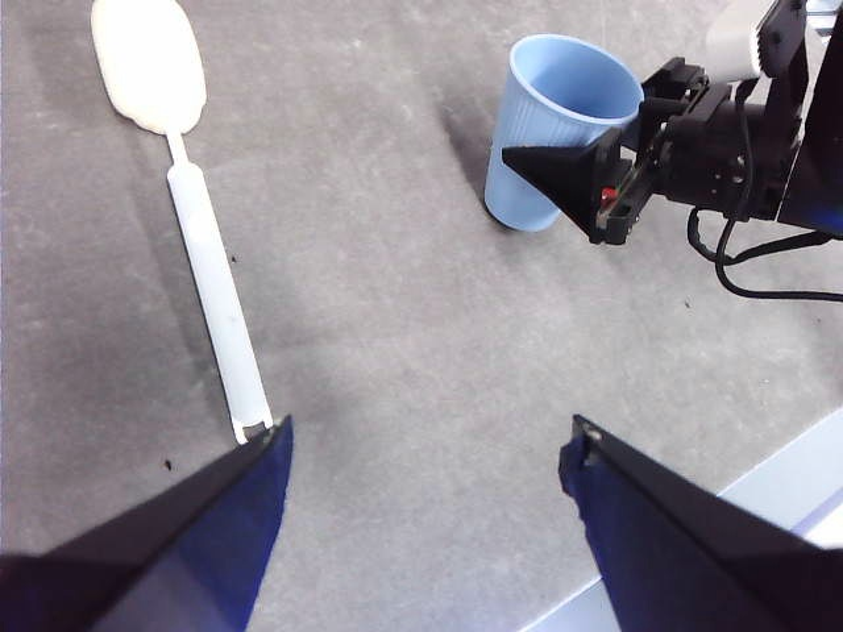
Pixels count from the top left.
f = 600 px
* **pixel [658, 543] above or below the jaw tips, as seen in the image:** Below.
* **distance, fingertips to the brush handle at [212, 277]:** 23 centimeters.
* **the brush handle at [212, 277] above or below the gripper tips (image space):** Above.
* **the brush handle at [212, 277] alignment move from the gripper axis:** Left: 12 centimeters / down: 2 centimeters.
